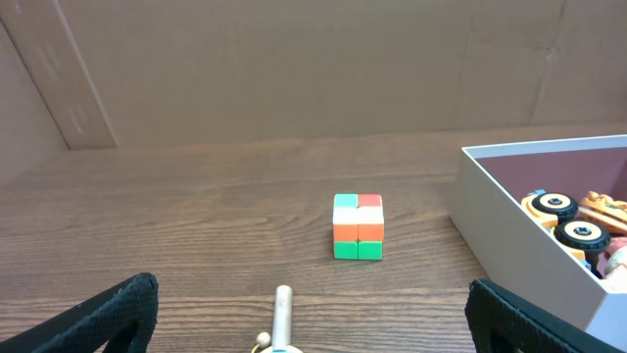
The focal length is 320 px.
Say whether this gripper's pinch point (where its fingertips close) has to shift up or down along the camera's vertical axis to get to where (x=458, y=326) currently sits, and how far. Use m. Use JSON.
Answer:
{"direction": "down", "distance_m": 0.088}

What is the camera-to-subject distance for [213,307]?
0.291 meters

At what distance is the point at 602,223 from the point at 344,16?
0.428m

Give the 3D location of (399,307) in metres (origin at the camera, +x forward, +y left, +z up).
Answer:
(0.277, -0.073, -0.114)

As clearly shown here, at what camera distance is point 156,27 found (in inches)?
20.16

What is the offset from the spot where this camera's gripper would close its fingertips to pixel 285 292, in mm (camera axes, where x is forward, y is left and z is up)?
(180, 25, -66)

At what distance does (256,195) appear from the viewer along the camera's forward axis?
45.1 cm

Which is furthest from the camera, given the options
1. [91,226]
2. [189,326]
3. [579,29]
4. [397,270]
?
[579,29]

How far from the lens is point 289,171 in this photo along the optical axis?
50.4 centimetres

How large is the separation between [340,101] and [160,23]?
0.322 meters

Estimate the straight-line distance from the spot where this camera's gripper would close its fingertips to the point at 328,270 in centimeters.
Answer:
23.3

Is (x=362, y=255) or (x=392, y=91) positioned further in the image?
(x=392, y=91)

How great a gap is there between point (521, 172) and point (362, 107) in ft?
0.964

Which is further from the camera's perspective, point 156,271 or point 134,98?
point 134,98

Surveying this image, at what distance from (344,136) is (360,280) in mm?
347

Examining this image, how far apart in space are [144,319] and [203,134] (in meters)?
0.559

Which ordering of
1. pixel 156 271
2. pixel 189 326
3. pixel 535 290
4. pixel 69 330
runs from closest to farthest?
pixel 69 330 < pixel 535 290 < pixel 189 326 < pixel 156 271

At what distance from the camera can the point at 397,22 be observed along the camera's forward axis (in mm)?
504

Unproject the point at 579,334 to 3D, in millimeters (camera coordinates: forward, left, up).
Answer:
(62, -52, -31)

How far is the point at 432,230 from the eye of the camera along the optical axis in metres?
0.360

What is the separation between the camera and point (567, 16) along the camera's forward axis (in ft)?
1.632

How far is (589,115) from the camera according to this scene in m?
0.579

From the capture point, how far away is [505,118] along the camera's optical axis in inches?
22.97

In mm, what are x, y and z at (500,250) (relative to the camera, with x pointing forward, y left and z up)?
(274, -160, -63)

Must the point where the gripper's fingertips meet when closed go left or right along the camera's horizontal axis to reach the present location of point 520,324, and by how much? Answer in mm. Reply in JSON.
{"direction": "right", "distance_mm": 48}

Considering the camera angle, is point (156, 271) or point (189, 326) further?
point (156, 271)

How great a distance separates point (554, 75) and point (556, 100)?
49 millimetres
